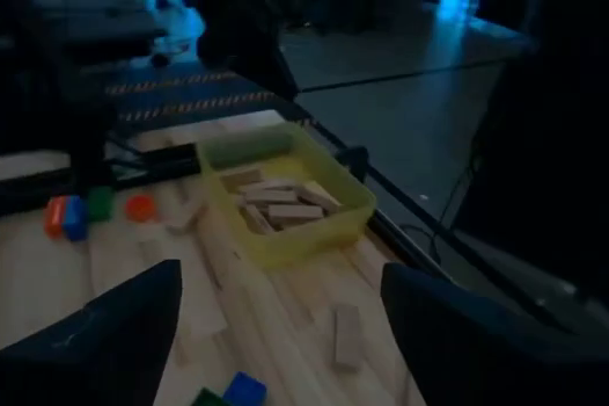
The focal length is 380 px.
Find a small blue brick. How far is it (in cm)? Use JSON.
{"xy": [75, 210], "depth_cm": 52.9}
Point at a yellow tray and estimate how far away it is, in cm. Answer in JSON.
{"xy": [278, 149], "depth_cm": 69.5}
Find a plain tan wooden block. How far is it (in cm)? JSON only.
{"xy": [347, 355], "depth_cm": 38.8}
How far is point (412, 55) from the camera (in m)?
3.92
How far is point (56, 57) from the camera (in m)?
0.49
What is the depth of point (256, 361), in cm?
39.6
